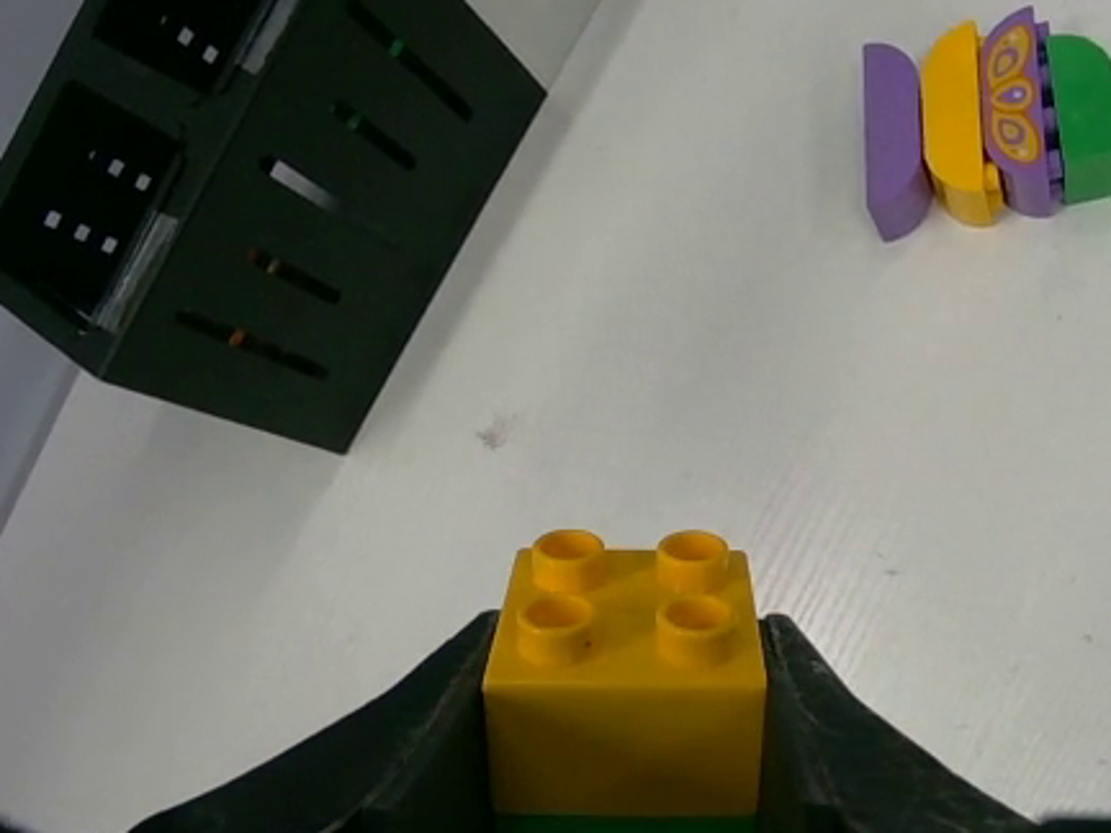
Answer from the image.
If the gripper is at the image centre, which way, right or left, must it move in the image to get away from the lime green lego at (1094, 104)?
Left
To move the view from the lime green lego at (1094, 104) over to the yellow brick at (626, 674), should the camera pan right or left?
Left
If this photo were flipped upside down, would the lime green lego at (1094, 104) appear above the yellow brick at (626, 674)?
No
